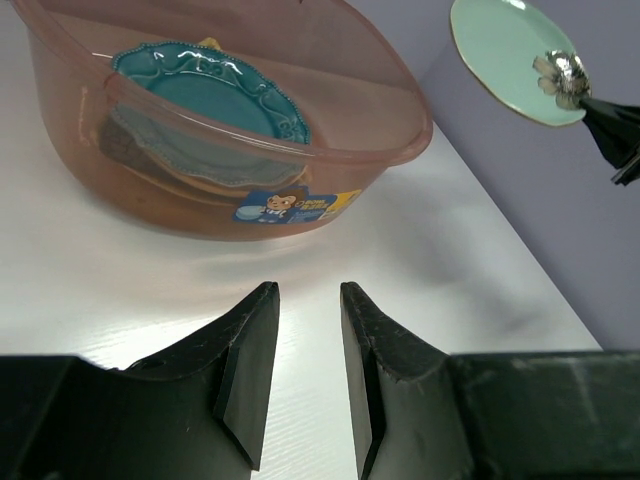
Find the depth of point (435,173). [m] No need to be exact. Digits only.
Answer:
0.72
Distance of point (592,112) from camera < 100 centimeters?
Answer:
yes
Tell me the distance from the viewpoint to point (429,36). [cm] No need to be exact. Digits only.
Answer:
78
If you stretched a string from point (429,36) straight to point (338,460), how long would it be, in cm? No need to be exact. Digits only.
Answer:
78
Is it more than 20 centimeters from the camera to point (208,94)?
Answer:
yes
